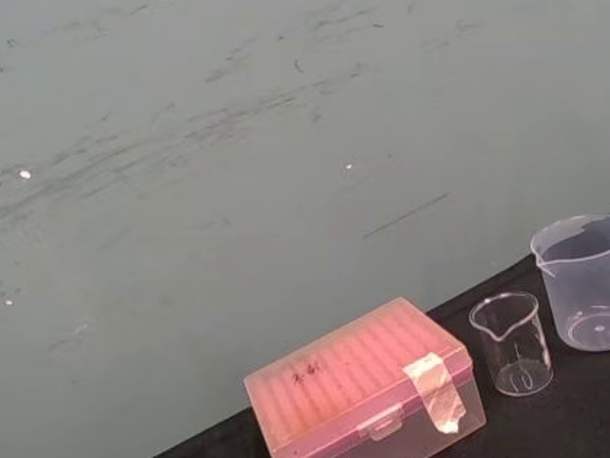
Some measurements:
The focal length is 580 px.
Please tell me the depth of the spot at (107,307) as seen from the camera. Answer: 64.5 centimeters.
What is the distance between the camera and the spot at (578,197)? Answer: 76.2 centimeters.
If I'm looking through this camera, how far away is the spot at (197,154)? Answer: 62.7 centimeters.
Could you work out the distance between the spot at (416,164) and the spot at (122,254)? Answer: 35.2 centimeters.
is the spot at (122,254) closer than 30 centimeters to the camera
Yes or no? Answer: No.
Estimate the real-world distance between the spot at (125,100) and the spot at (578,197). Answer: 58.0 centimeters.
